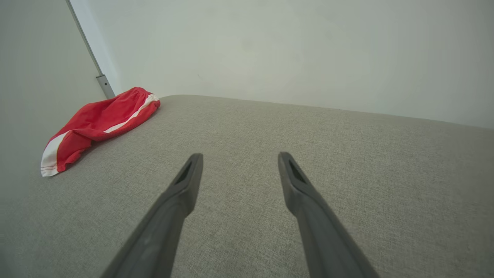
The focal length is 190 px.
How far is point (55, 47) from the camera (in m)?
0.756
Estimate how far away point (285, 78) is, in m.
0.554
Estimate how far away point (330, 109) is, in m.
0.380
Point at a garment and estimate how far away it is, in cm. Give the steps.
Position in the image: (98, 124)
Endpoints: (41, 158), (150, 92)
Size in the image = √((150 - 41)² + (158 - 92)²) = 127 px
Real size ≈ 24.3 cm
Distance = focal length × real size / size in the image = 190 × 24.3 / 127 = 36.4 cm
